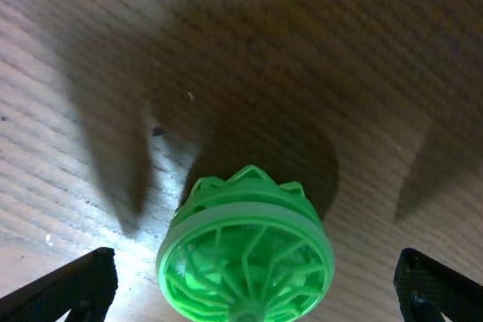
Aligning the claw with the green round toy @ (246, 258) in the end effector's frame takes 0.0 cm left and 1.6 cm up.
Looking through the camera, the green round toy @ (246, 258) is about 7.6 cm away.
